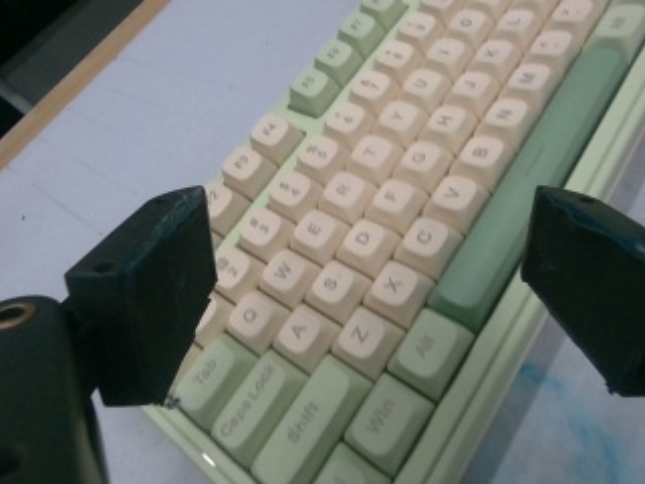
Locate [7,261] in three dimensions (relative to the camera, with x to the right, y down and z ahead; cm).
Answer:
(-19.4, 1.2, 28.0)

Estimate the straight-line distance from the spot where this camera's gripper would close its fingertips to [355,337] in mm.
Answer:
43

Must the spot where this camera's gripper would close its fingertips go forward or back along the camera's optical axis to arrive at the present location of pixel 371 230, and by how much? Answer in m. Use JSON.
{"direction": "forward", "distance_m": 0.043}

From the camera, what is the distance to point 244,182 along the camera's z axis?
178 millimetres

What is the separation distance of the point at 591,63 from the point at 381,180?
8.7cm

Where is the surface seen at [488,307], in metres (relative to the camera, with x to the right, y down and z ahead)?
(0.050, 0.020, 0.129)

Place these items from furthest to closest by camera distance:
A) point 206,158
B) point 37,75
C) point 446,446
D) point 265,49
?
1. point 37,75
2. point 265,49
3. point 206,158
4. point 446,446

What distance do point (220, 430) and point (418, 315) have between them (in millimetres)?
70

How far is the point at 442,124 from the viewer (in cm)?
16.2

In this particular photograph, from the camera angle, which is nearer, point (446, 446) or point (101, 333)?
point (101, 333)

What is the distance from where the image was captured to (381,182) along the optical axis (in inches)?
6.48

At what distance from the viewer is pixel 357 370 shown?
132 millimetres

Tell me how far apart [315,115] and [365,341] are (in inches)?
4.18

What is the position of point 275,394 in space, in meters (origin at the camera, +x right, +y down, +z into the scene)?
(-0.014, 0.046, 0.134)

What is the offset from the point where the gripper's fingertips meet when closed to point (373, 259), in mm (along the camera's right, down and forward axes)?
(6, 10, 39)

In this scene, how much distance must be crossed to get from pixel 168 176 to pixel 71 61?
1484 mm

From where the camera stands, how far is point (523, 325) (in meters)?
0.126

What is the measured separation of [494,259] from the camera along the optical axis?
131mm

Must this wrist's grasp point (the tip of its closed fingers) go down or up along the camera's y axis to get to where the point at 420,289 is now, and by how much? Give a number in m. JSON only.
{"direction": "down", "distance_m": 0.019}

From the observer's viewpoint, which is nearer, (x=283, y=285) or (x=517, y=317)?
(x=517, y=317)

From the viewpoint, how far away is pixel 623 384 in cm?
7.3

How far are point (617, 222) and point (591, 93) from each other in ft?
0.295

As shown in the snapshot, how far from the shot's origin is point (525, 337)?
0.422 feet

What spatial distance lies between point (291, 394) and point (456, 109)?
117 mm

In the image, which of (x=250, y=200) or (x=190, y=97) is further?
(x=190, y=97)

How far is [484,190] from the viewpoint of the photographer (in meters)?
0.146

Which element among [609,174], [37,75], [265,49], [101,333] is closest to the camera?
[101,333]
